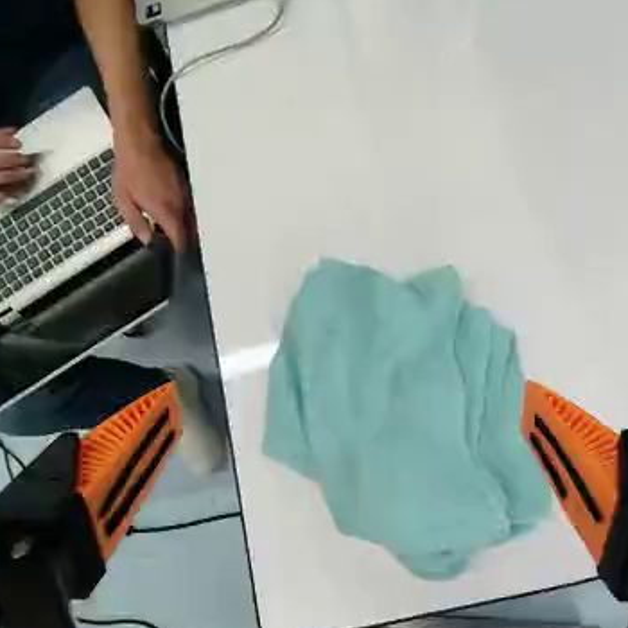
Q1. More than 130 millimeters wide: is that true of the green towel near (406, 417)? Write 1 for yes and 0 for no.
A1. 1

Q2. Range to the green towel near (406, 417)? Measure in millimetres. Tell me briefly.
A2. It's roughly 272 millimeters from the lens.

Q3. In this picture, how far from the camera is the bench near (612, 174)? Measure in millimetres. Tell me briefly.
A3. Around 339 millimeters.

